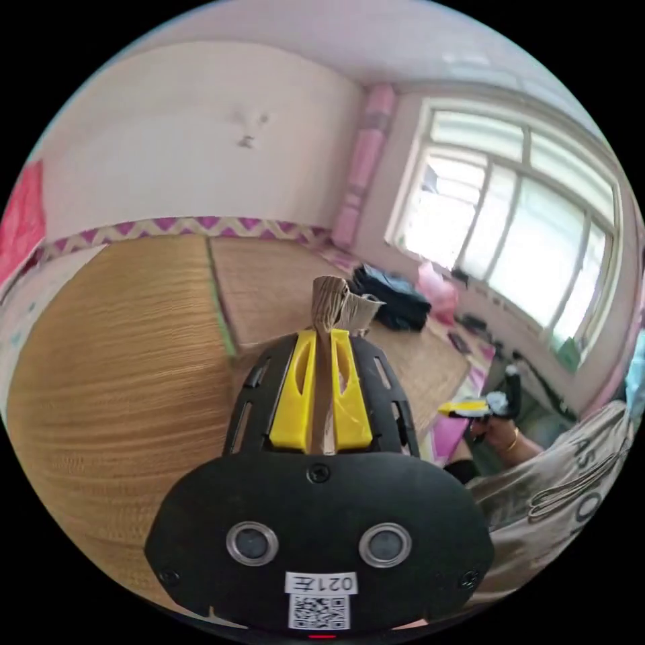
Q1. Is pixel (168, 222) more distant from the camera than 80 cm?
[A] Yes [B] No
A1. [A] Yes

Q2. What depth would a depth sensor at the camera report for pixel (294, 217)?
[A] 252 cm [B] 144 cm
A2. [A] 252 cm

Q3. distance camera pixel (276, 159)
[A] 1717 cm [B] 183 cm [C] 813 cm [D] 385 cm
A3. [B] 183 cm

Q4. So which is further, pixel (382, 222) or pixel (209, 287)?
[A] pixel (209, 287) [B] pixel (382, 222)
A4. [B] pixel (382, 222)

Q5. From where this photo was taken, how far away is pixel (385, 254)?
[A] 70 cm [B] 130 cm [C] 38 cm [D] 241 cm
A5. [D] 241 cm

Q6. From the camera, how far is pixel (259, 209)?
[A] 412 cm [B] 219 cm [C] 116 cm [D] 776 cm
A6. [B] 219 cm

